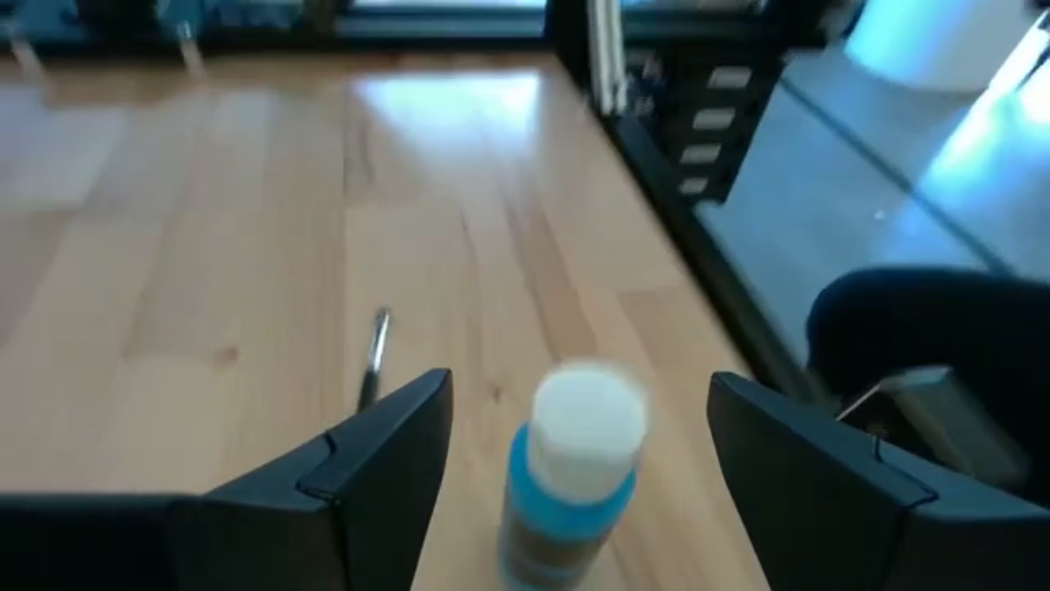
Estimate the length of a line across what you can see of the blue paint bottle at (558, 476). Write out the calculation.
Physical span ≈ 3.2 cm
Edges: (508, 466), (632, 492)
Apparent span = sqrt((632 - 508)^2 + (492 - 466)^2) = 127 px
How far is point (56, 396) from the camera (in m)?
0.216
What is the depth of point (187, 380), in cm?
22.7
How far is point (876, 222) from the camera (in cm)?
176.0
